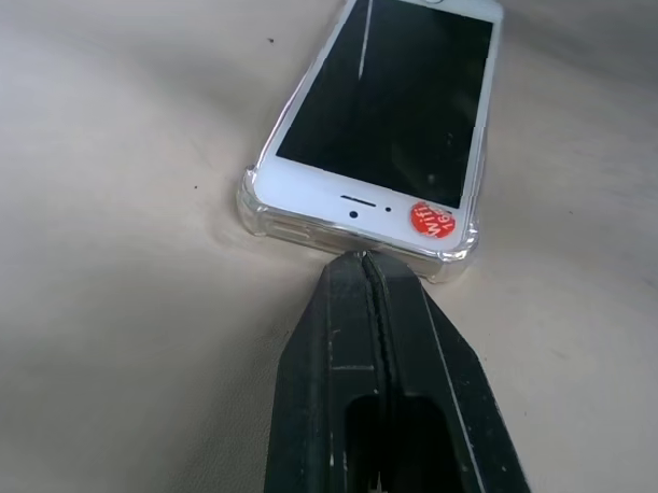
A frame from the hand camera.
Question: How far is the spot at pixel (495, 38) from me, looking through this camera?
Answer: 6.0 in

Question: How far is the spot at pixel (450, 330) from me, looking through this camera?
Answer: 2.6 in

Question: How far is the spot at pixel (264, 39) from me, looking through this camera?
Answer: 6.0 in

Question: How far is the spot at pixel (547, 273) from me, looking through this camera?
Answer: 4.4 in

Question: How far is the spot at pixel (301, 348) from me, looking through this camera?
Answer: 2.5 in

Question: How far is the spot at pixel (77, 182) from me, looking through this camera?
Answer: 4.4 in

